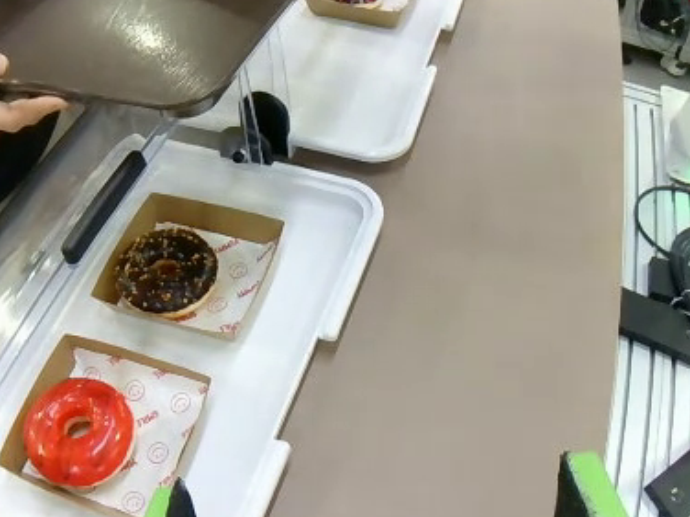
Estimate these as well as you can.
With the red donut at [81, 431] set to zero depth, the bench at [501, 263] sits at 14.5 centimeters.
With point [59, 153] set to zero depth, point [145, 233] sits at 16.4 centimeters.
With point [241, 395] set to zero depth, point [562, 6] sits at 40.1 centimeters.
With point [57, 418] set to zero depth, point [419, 127] sits at 26.6 centimeters.
